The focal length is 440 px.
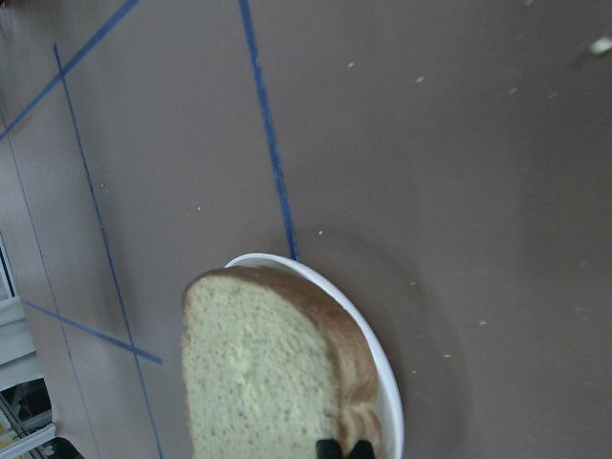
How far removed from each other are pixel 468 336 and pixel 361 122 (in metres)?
0.136

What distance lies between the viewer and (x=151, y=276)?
21.01 inches

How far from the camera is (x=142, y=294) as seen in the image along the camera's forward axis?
56.6 centimetres

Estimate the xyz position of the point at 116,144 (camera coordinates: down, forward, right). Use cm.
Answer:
(-9.7, 51.8, -22.4)

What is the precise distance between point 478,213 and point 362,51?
4.40 inches

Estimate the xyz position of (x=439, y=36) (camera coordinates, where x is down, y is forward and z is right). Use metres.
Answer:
(-0.095, 0.219, 0.065)

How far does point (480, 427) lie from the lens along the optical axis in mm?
254

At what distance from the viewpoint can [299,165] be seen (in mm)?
309

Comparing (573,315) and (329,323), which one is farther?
(329,323)

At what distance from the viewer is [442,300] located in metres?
0.253

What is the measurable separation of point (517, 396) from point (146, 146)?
40.3 centimetres

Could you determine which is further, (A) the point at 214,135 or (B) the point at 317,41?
(A) the point at 214,135

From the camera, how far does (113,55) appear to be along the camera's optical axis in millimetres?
471

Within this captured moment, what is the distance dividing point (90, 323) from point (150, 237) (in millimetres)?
357

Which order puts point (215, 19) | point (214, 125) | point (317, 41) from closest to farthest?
point (317, 41) < point (215, 19) < point (214, 125)

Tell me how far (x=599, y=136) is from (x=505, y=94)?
0.044 metres

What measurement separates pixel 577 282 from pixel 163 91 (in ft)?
1.214

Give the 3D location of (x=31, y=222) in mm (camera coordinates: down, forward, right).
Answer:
(-12, 914, -572)

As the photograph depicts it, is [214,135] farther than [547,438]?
Yes

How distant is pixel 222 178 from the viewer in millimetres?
380

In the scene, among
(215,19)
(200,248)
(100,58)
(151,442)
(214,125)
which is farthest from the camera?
(151,442)

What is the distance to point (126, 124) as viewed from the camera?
1.597ft

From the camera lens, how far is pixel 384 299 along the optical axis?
28.2 centimetres
